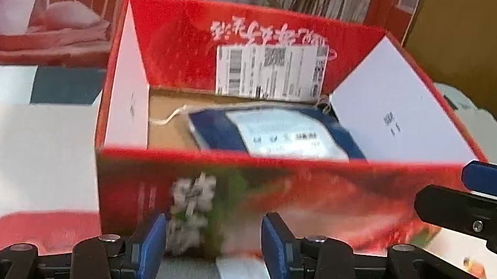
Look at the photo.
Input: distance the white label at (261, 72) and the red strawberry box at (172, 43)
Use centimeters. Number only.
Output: 10
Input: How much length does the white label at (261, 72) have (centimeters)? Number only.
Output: 12
